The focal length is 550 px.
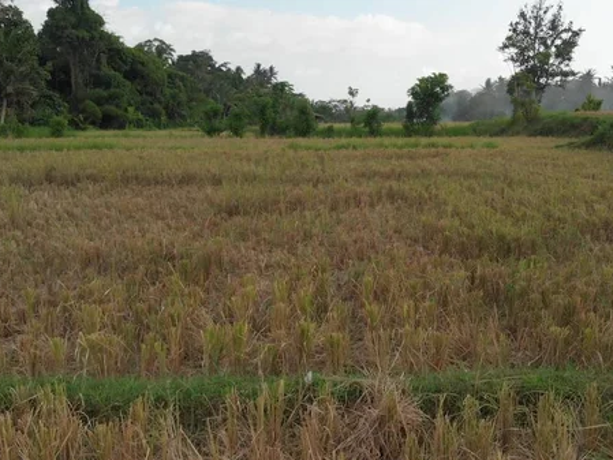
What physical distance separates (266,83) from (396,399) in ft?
175

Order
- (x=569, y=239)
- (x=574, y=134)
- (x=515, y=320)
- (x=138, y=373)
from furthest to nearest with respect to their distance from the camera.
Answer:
1. (x=574, y=134)
2. (x=569, y=239)
3. (x=515, y=320)
4. (x=138, y=373)

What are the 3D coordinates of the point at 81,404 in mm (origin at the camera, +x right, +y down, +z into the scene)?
(-928, 721, 2296)

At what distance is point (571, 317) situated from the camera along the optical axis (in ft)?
10.2

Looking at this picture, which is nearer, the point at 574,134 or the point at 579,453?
the point at 579,453

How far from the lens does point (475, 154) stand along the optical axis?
1188 centimetres

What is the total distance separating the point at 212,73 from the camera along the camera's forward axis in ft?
164

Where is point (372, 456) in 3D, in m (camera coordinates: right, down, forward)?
(0.25, 0.85, 2.06)

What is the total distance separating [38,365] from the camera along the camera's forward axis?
273 centimetres

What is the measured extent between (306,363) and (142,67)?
3942cm

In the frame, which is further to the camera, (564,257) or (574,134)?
(574,134)

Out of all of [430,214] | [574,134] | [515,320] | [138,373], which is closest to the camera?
[138,373]

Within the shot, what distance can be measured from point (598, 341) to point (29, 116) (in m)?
30.6

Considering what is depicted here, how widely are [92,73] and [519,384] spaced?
37.3 meters

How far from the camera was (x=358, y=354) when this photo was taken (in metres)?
2.86

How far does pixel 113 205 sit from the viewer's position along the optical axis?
260 inches

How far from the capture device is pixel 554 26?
3316cm

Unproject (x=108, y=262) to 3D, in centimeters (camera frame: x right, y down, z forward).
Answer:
(-157, 26, 442)

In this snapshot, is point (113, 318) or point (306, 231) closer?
point (113, 318)

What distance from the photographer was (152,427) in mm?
2153

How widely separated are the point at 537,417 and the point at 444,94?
24.8m

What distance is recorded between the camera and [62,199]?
7.02m

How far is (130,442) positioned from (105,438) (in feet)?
0.30
